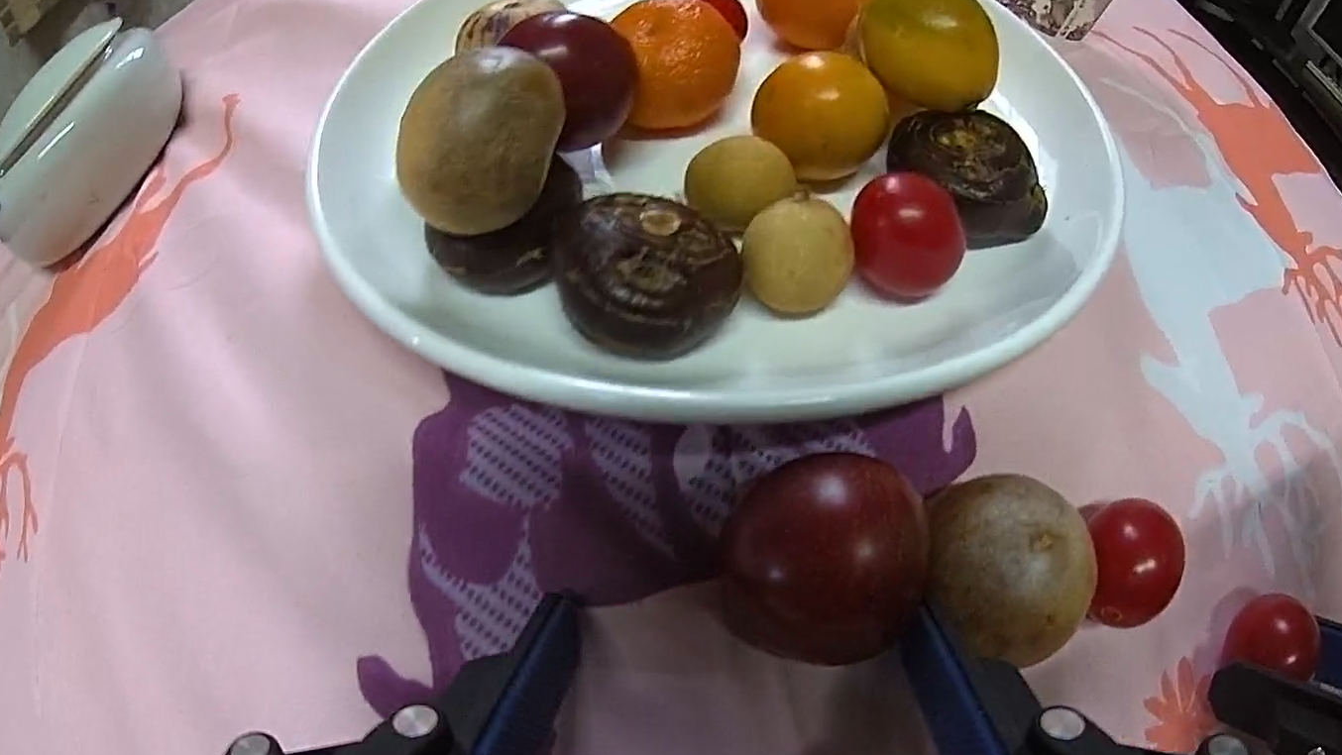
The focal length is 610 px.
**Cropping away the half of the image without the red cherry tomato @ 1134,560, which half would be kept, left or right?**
right

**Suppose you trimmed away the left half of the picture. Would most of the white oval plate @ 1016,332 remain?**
yes

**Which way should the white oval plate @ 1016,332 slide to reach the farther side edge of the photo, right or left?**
left

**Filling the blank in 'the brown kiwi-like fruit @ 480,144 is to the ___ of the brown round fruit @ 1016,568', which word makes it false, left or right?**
right

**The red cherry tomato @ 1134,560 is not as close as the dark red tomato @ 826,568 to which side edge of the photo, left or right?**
left

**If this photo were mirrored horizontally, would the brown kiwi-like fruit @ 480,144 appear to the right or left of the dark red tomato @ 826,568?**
right

